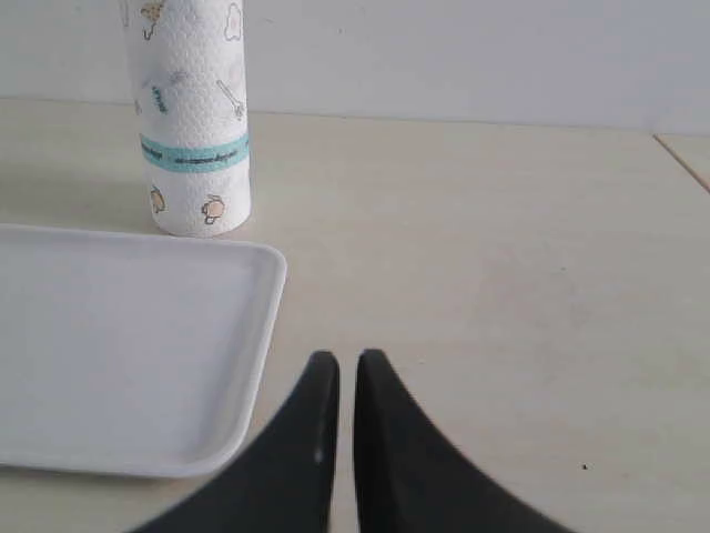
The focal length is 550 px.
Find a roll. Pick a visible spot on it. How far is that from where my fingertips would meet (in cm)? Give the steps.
Where the fingertips would meet: pixel (351, 388), depth ≈ 12.0 cm
Roll: pixel (191, 122), depth ≈ 39.4 cm
Forward = object depth − fingertip depth = 39.4 − 12.0 = 27.4 cm
Right of the fingertips ≈ -11.6 cm
Down from the fingertips ≈ -11.8 cm
Distance = √(forward² + right² + down²) = √(27.4² + (-11.6)² + (-11.8)²) = 32.0 cm
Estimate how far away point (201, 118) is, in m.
0.394
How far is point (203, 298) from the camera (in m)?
0.387
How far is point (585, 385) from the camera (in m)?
0.338
